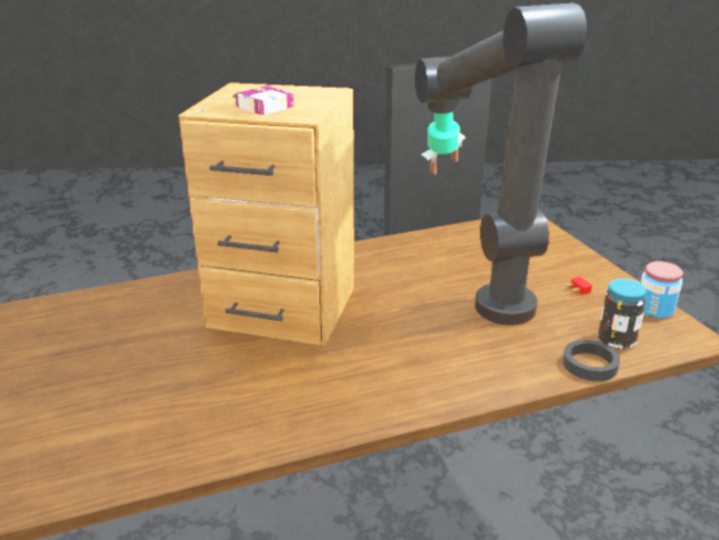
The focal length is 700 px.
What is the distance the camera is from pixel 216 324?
1455 mm

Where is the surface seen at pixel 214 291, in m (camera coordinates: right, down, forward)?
(-0.296, 0.043, 1.415)

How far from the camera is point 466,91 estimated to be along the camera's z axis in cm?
160.9

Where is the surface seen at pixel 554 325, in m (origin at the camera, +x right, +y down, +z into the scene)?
(0.403, 0.115, 1.492)

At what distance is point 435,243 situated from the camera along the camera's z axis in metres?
1.821

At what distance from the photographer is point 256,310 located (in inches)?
55.56

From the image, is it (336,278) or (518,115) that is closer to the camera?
(518,115)

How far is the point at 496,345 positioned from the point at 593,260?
462mm

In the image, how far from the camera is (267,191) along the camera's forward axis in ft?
4.183

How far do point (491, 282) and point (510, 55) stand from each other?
472 mm

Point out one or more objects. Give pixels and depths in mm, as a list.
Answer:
- box (264, 99): 1245 mm
- jar (622, 313): 1377 mm

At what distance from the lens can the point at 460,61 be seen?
4.809ft

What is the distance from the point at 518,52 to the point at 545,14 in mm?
72

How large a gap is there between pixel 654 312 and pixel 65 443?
1.183 meters

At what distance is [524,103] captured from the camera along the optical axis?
127.8 centimetres

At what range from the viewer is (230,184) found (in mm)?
1286

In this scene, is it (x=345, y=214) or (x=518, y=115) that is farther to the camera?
(x=345, y=214)
